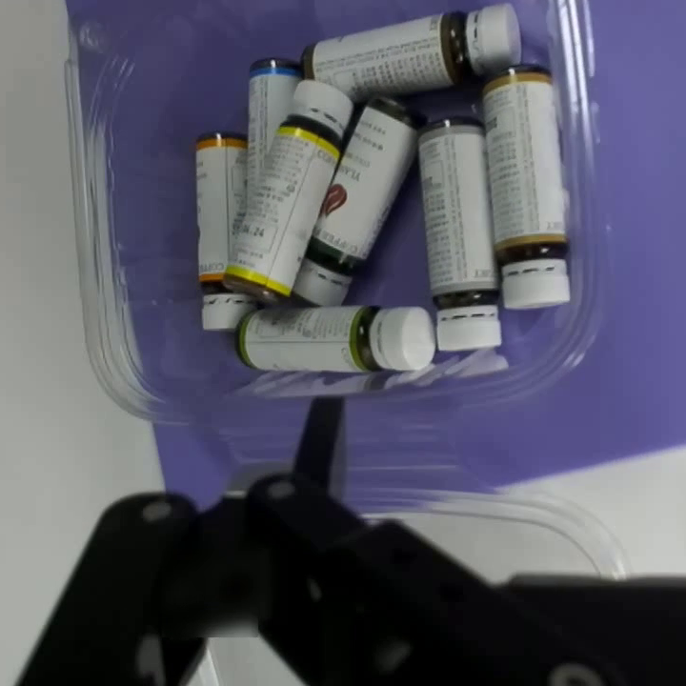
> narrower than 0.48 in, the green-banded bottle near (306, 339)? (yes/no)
no
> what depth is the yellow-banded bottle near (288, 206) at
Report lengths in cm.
24.3 cm
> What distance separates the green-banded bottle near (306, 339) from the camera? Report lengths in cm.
25.2 cm
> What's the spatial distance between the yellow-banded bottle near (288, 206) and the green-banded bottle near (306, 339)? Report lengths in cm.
4.7 cm
